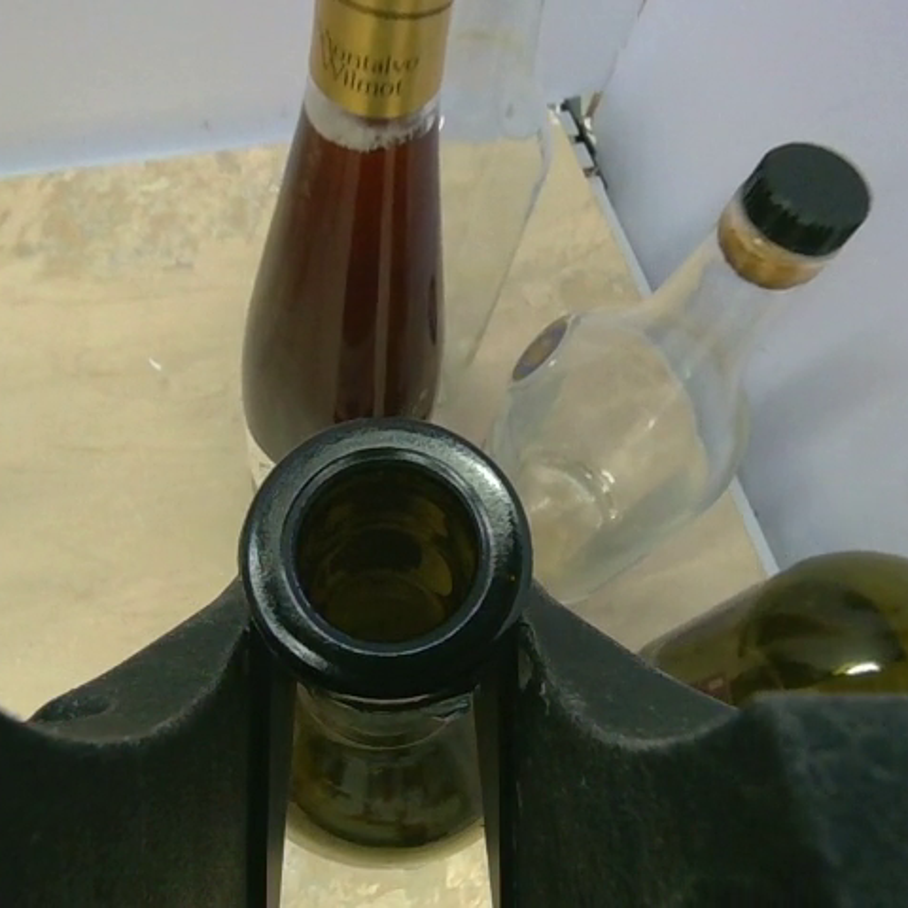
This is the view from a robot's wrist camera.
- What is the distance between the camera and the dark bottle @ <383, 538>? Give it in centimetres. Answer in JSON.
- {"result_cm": 12.4}
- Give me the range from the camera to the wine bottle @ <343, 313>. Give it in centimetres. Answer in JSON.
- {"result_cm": 23.4}
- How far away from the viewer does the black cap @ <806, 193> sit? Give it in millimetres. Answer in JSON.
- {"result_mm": 192}
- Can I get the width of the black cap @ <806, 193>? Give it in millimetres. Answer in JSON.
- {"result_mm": 27}
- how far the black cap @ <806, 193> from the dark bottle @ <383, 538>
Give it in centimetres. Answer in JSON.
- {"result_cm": 14.1}
